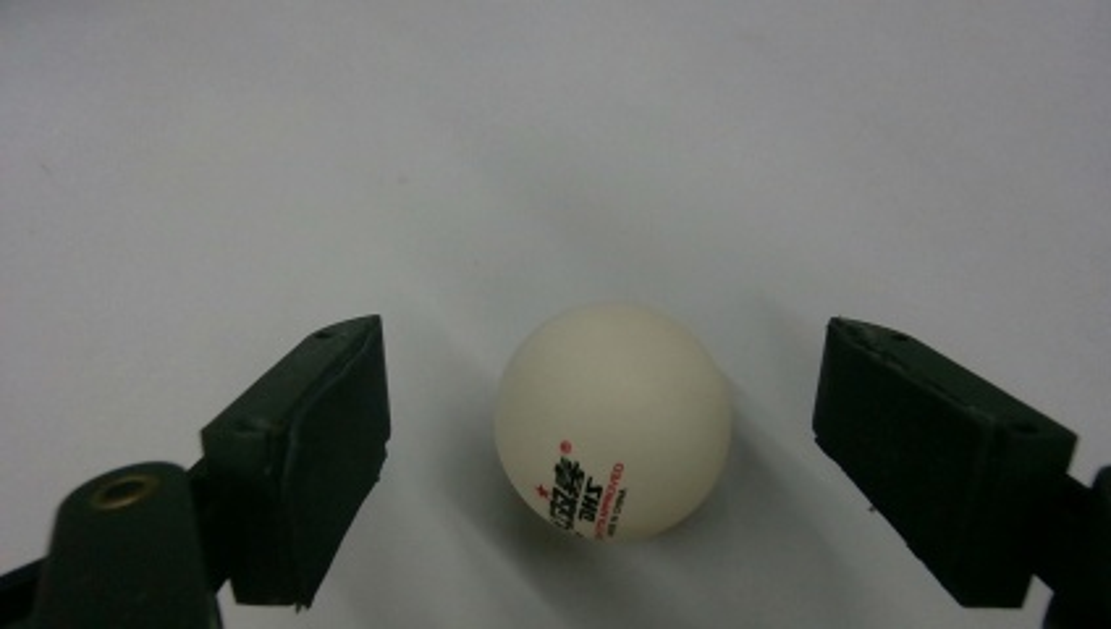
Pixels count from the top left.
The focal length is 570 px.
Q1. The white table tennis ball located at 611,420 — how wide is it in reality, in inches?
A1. Something like 1.4 inches.

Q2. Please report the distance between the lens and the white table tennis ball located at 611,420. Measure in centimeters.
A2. The white table tennis ball located at 611,420 sits about 7.9 centimeters away.

